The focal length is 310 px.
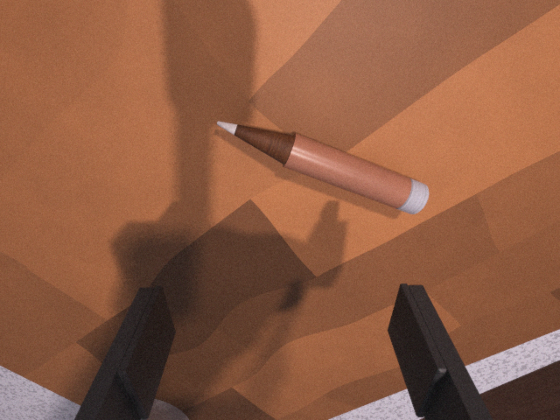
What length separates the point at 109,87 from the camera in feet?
0.473

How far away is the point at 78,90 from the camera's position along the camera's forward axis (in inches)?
5.71

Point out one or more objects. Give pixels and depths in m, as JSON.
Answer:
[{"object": "marker", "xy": [336, 167], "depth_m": 0.145}]

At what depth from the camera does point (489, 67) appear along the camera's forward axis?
5.43 inches

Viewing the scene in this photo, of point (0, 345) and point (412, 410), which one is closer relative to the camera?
point (0, 345)

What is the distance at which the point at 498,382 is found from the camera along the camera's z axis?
0.255 m

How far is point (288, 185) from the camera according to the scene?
0.551 feet

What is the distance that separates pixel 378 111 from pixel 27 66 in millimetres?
161

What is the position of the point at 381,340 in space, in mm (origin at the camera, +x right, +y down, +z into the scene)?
(75, 96, 230)

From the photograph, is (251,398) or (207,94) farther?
(251,398)

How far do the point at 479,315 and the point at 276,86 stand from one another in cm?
20.3

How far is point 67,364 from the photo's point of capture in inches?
9.82

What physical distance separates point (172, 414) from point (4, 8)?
0.299 m

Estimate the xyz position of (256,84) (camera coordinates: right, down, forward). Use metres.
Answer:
(-0.011, -0.057, 0.143)

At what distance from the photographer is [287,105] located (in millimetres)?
147

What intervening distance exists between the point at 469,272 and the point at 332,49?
158 mm

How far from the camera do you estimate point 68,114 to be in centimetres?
15.0

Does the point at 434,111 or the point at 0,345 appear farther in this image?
the point at 0,345
